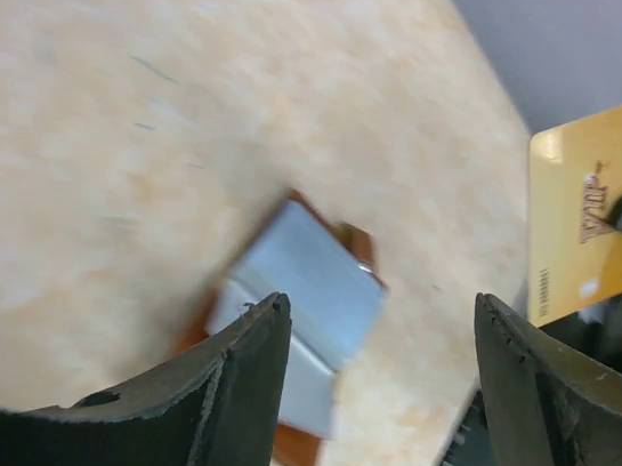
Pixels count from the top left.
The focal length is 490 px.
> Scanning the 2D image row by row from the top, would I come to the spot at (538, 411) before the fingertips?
no
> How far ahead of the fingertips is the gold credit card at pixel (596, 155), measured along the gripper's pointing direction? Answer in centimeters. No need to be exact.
4
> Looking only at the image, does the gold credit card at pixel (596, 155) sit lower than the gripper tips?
no
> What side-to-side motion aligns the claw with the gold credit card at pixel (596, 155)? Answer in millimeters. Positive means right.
+69
